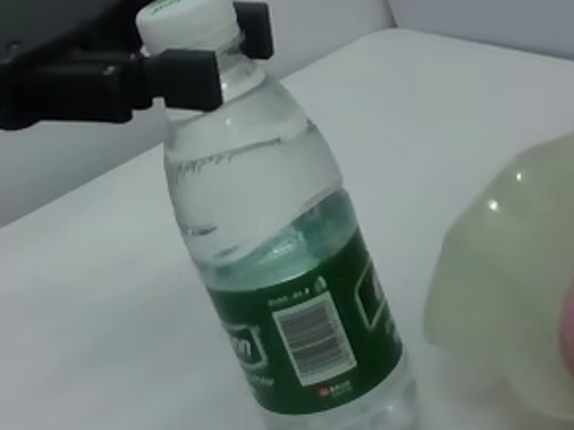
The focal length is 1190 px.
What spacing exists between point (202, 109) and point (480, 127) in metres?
0.339

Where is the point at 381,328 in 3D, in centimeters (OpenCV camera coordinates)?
(3.3, 3.9, 41.2)

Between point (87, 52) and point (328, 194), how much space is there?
0.297 ft

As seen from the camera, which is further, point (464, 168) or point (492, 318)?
point (464, 168)

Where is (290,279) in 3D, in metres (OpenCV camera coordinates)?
(0.001, 0.021, 0.391)

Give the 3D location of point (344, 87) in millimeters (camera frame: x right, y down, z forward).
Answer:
(39, -88, 823)

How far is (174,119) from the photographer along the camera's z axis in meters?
0.388

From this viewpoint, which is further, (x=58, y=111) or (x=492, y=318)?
(x=492, y=318)

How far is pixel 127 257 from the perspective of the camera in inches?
27.64

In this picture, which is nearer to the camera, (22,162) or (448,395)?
(448,395)

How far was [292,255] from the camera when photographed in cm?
38.9

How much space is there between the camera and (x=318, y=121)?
0.787 m

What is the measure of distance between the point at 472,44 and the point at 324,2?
0.440ft

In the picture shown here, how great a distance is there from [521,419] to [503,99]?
0.995ft

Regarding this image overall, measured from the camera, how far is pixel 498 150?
650 millimetres

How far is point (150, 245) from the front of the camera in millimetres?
705

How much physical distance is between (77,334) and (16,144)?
0.257 metres

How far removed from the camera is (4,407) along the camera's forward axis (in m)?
0.593

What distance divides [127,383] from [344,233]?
0.692 ft

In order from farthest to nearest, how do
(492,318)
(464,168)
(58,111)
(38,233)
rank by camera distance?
1. (38,233)
2. (464,168)
3. (492,318)
4. (58,111)

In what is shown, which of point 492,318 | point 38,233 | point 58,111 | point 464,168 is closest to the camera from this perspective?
point 58,111

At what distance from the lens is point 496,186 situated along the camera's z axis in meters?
0.485

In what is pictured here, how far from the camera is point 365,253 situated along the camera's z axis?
41.1cm
